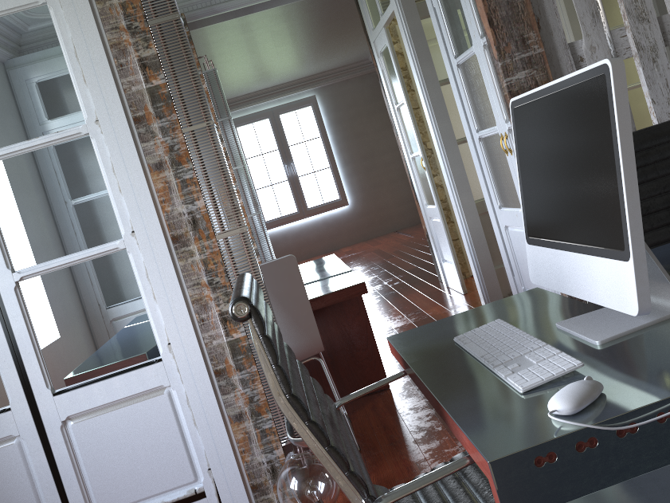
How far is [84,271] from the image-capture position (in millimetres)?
2574

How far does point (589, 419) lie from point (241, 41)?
25.1ft

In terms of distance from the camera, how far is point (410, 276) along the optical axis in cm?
722

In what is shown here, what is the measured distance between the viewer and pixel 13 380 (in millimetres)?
2566

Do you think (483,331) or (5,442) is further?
(5,442)

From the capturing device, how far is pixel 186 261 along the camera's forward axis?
256 cm

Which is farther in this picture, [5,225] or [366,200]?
[366,200]

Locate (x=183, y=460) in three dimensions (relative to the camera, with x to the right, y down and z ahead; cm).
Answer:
(-55, 76, 265)

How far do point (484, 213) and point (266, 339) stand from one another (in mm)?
4029

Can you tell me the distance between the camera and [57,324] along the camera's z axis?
8.46ft

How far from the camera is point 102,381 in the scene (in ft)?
8.51

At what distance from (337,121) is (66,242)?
995cm

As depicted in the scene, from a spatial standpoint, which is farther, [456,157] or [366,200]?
[366,200]

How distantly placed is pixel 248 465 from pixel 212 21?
452 centimetres

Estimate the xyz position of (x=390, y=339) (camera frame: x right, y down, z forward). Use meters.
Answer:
(0.14, 0.22, 1.80)

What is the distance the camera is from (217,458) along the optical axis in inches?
104

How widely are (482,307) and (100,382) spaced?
148 cm

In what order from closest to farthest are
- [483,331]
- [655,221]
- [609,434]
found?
1. [609,434]
2. [483,331]
3. [655,221]

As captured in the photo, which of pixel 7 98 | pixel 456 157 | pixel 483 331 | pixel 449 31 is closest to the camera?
pixel 483 331

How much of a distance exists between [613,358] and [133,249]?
1.83 meters

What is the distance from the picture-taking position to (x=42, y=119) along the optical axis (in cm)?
252

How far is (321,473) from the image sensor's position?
2404mm

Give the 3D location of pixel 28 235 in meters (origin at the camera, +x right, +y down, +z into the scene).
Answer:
(-1.09, -0.06, 2.55)
